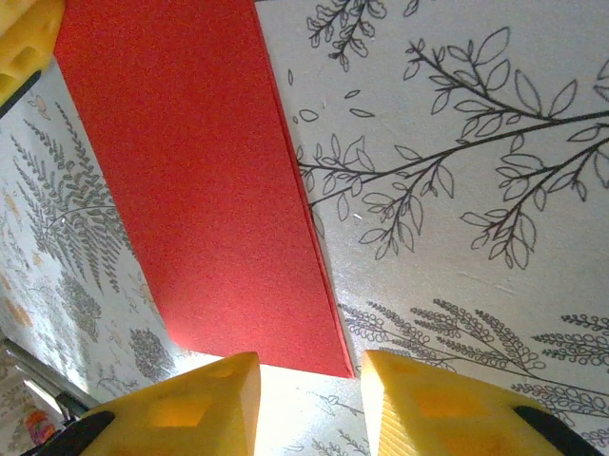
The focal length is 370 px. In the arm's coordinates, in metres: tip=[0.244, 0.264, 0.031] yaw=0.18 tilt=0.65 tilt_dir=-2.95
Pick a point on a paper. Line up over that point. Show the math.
Paper: pixel (201, 180)
Spot straight below the gripper: (353, 325)
Gap right in the picture ≈ -0.055 m
Gap up in the picture ≈ 0.035 m
Picture right, in the arm's axes = (cos(yaw), sin(yaw)) = (cos(0.18), sin(0.18)) = (0.984, 0.179)
Picture up, in the arm's axes = (-sin(yaw), cos(yaw)) = (-0.179, 0.984)
Move = gap right * picture right + gap up * picture up = -0.055 * (0.984, 0.179) + 0.035 * (-0.179, 0.984) = (-0.060, 0.025) m
Goal = tip + move = (0.244, 0.264) + (-0.060, 0.025) = (0.184, 0.289) m
Length of the move = sqrt((-0.060)^2 + 0.025^2) = 0.065 m
Already lined up (within 0.02 m)? 0.065 >= 0.02, so no
